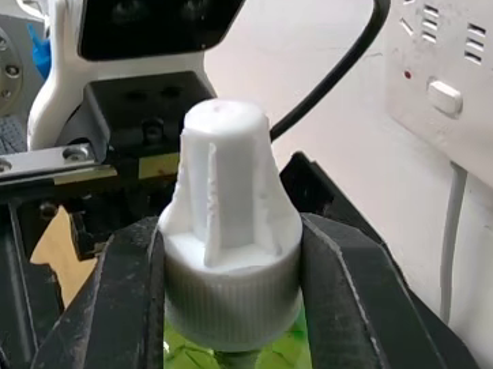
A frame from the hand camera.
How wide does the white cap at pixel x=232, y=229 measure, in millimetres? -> 25 millimetres
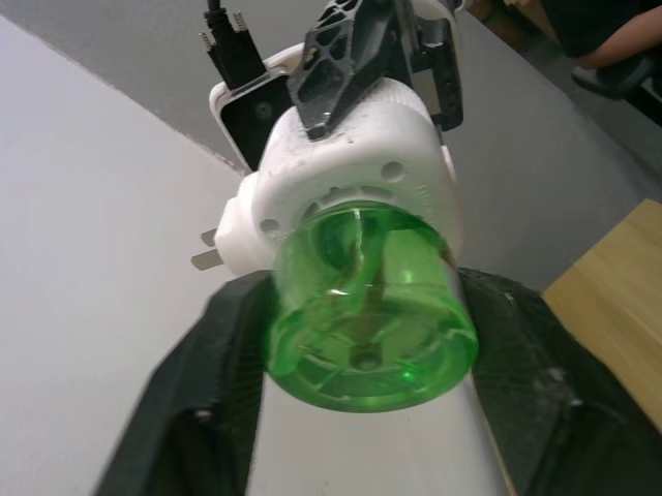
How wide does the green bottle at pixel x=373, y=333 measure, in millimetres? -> 36 millimetres
